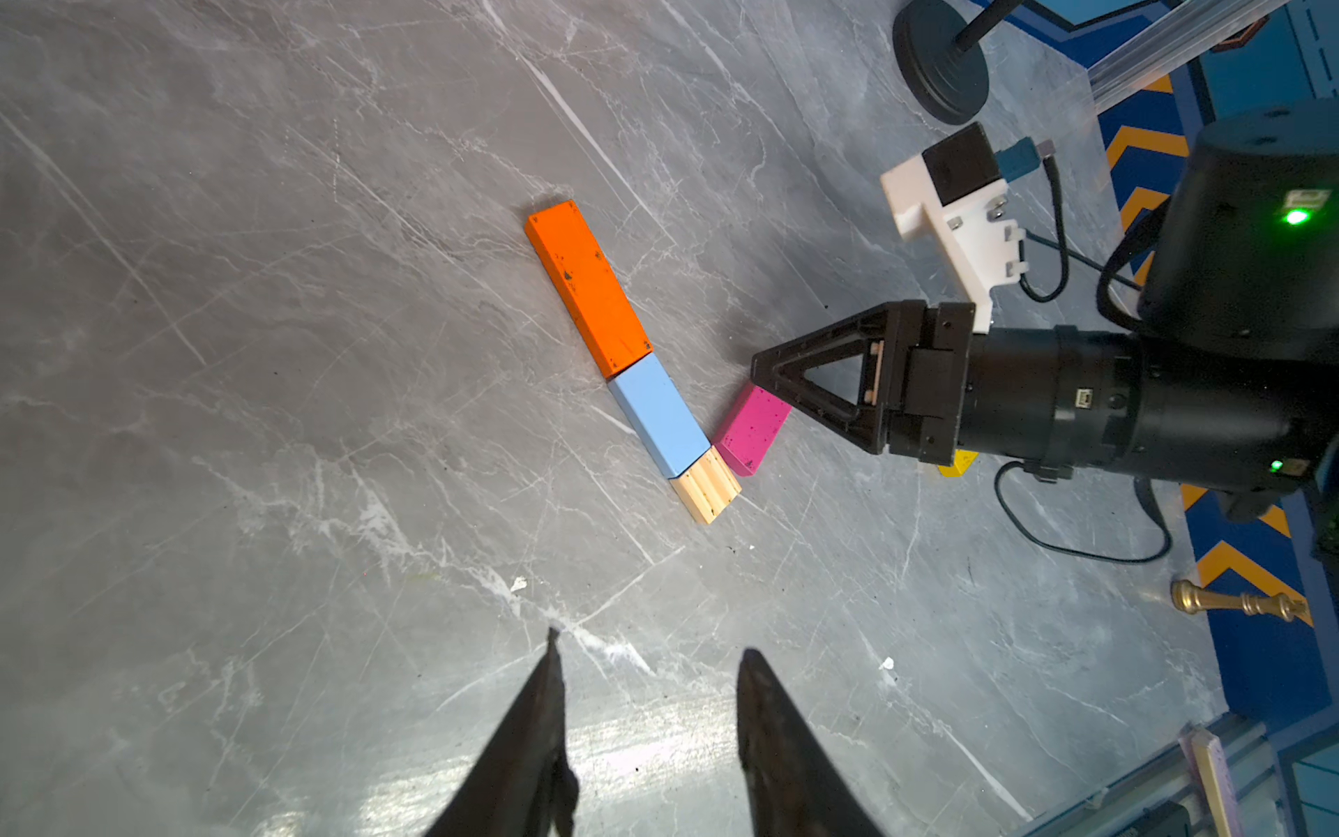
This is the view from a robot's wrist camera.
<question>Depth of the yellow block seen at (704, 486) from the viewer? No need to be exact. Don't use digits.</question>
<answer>twenty-six centimetres</answer>
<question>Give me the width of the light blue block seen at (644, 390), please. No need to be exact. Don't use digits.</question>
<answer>three centimetres</answer>
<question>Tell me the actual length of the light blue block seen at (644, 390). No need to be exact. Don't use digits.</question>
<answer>six centimetres</answer>
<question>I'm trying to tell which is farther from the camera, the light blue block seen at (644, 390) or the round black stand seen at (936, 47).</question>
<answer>the round black stand</answer>
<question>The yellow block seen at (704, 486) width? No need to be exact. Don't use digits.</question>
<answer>three centimetres</answer>
